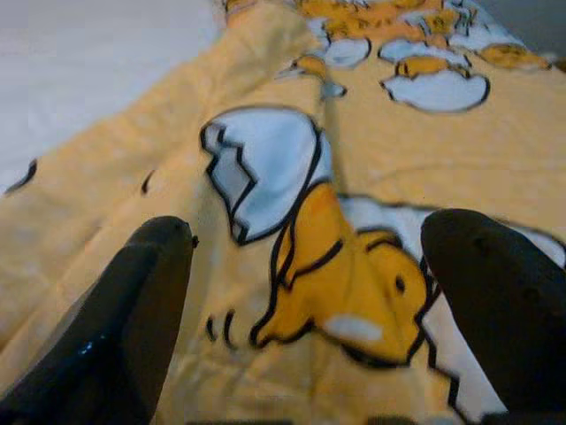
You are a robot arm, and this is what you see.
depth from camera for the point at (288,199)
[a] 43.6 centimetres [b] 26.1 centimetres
[b]
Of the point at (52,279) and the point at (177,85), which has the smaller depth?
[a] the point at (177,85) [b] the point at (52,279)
[b]
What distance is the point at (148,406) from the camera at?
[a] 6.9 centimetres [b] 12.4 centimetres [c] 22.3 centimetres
[a]
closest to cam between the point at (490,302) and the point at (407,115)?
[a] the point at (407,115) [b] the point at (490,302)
[b]
